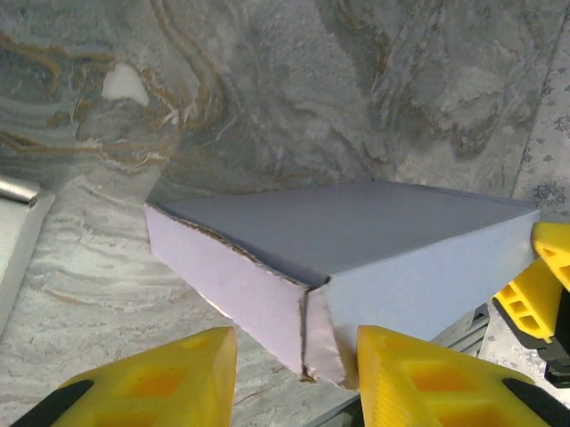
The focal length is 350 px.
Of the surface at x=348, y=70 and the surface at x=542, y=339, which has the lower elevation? It's the surface at x=348, y=70.
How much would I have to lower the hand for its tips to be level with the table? The tips are 134 millimetres up.
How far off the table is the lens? The camera is at 191 millimetres.
